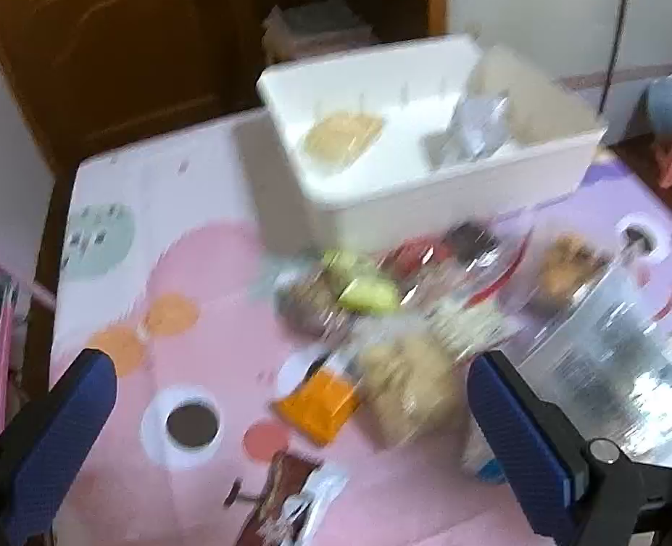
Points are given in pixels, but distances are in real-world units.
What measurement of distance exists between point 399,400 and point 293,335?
0.372 feet

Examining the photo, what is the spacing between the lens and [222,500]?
27.3 centimetres

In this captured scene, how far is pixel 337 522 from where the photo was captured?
0.263 metres

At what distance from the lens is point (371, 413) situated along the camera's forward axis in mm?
311

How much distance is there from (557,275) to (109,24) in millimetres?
1480

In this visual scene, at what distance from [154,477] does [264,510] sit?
8.7cm

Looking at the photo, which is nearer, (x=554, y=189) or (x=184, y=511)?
(x=184, y=511)

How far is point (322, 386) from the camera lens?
306 mm

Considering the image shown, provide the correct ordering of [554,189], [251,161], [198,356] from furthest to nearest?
[251,161] → [554,189] → [198,356]

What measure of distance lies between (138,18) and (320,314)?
1.364 metres

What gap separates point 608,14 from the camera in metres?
1.049

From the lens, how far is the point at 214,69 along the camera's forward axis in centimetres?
143.2

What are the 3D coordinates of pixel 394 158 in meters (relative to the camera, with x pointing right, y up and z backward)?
(0.068, 0.128, -0.491)

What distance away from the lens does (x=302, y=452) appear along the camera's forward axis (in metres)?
0.297

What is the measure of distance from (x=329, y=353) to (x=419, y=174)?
233 mm

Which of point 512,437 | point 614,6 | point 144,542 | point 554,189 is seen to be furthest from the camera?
point 614,6

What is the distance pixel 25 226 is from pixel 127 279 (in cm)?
112.1

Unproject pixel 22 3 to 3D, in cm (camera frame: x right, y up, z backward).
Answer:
(-99.4, 85.7, -97.2)

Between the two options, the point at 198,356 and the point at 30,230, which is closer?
the point at 198,356

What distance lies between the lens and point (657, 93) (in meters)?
1.272

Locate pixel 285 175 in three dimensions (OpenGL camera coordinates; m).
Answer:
(-0.056, 0.107, -0.483)

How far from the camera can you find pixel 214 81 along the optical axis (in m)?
1.466

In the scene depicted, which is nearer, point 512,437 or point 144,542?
point 512,437
